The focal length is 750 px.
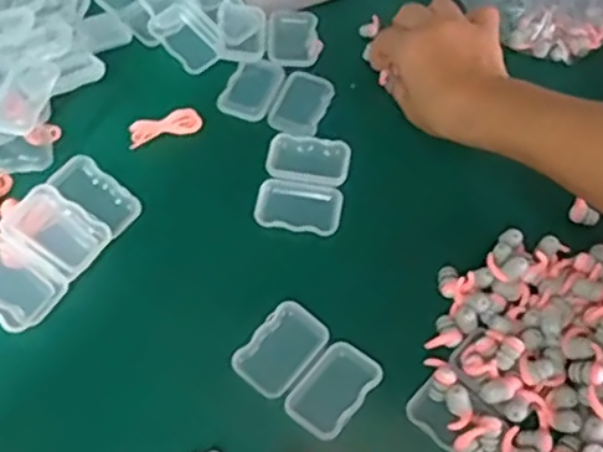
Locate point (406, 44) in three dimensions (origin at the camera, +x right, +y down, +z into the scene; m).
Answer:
(0.070, -0.121, 0.495)

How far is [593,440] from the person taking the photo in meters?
0.41

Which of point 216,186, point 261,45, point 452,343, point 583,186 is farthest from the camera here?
point 261,45

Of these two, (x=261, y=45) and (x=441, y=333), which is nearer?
(x=441, y=333)

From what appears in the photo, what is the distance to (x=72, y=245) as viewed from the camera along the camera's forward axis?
0.48m

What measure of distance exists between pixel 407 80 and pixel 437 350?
179 millimetres

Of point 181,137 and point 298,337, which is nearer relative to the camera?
point 298,337

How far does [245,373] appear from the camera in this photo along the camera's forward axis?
1.455 ft

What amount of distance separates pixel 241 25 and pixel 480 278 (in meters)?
0.28

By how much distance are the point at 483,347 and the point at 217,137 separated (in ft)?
0.78

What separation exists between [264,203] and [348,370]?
129 mm

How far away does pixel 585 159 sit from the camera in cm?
39.4

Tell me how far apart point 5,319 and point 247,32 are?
279 mm

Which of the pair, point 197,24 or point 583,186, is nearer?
point 583,186

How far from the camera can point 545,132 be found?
42.1cm

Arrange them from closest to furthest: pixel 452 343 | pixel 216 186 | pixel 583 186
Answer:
pixel 583 186, pixel 452 343, pixel 216 186

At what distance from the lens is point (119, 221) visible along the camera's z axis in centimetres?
50.4

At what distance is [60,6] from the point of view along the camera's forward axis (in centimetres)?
58.4

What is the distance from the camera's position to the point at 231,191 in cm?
52.1

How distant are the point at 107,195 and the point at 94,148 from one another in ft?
0.14

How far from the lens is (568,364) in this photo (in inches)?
17.15

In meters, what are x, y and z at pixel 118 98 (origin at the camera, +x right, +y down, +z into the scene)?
(-0.134, -0.093, 0.552)

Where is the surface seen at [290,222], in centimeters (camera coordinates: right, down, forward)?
(-0.7, -0.2, 50.2)
